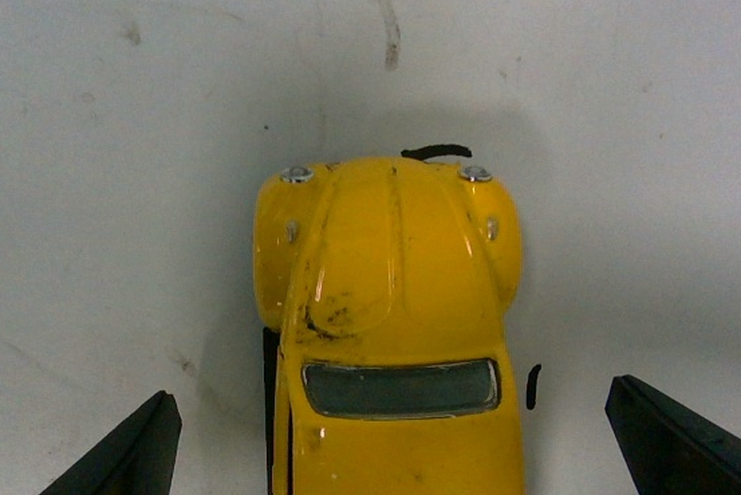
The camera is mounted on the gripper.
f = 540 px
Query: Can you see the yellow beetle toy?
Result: Yes
